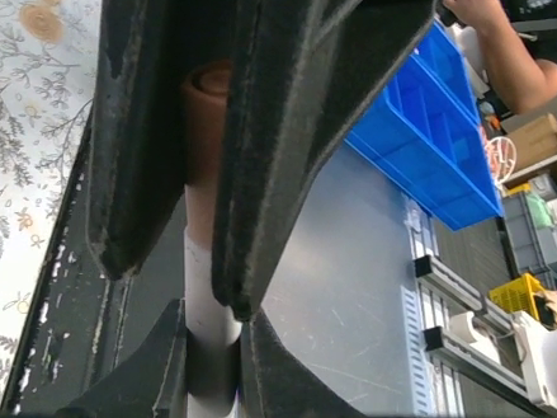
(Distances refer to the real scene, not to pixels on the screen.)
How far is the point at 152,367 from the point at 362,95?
5.9 cm

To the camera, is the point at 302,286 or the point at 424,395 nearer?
the point at 302,286

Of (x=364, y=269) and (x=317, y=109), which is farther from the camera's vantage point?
(x=364, y=269)

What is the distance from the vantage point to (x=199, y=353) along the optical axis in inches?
4.21

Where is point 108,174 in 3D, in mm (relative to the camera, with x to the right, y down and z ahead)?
(-22, -4, 69)

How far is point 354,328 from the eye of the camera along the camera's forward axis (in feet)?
2.06

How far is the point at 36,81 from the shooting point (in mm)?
430

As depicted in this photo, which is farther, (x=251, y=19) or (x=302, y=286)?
(x=302, y=286)

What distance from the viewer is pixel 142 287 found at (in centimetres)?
42.1

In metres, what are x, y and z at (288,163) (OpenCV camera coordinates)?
(0.001, -0.006, 0.072)

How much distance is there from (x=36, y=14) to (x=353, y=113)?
0.45 metres

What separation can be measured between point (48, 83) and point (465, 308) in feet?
2.25

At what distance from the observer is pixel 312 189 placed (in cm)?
68.3

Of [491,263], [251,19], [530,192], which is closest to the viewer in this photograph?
[251,19]

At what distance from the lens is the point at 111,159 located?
0.07 meters

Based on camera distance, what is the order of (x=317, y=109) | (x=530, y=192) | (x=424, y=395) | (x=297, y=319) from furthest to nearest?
(x=530, y=192)
(x=424, y=395)
(x=297, y=319)
(x=317, y=109)

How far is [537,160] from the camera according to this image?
4457 mm

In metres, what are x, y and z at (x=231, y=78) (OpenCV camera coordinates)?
(-0.006, -0.016, 0.066)

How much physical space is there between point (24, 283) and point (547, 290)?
399.4 centimetres

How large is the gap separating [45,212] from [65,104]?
0.11 metres

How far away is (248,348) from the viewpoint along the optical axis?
10.1 cm

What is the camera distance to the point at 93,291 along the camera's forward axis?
0.39 m

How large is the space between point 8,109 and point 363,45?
1.222 feet
